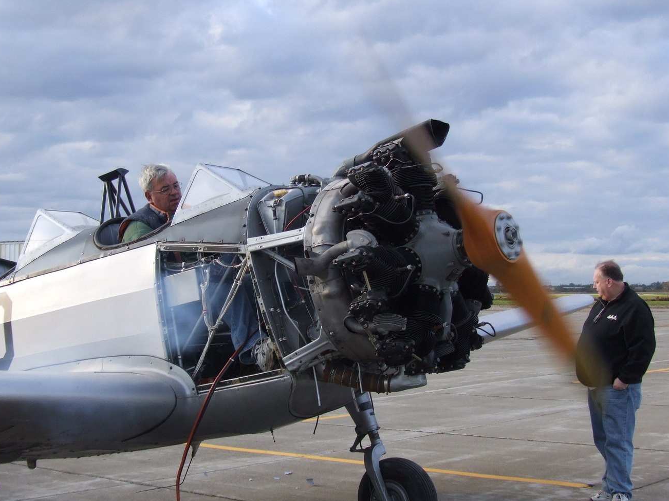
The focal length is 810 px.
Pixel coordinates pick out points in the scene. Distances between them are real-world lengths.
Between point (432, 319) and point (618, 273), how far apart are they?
2947mm

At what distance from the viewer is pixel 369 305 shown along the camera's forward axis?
4.10 meters

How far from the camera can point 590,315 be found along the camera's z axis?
21.8 ft

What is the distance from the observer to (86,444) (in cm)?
477

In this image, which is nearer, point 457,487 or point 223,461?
point 457,487

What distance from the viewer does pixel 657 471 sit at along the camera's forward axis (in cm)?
772

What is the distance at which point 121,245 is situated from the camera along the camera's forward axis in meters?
5.37

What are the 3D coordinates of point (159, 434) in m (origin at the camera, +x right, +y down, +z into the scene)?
(-1.07, 1.13, 4.88)

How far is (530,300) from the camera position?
4540 mm

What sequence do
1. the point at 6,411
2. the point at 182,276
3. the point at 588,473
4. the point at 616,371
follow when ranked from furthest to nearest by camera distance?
the point at 588,473
the point at 616,371
the point at 182,276
the point at 6,411

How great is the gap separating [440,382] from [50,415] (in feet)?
41.7

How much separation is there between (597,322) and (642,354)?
44 cm

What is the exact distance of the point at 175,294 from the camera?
5015mm

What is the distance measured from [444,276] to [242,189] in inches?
60.2

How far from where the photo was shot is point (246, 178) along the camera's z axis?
5.29m

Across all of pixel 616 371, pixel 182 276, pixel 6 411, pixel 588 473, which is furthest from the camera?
pixel 588 473

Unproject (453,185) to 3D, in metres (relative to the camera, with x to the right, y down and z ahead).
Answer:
(0.62, -0.34, 4.22)

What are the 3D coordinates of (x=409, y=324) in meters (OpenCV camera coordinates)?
(0.39, 0.38, 4.20)

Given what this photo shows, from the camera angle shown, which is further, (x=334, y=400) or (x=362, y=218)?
(x=334, y=400)

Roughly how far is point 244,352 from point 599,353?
2940mm

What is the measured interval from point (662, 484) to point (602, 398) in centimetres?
144

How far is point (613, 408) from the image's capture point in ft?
20.7

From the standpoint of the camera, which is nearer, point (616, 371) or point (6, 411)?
point (6, 411)
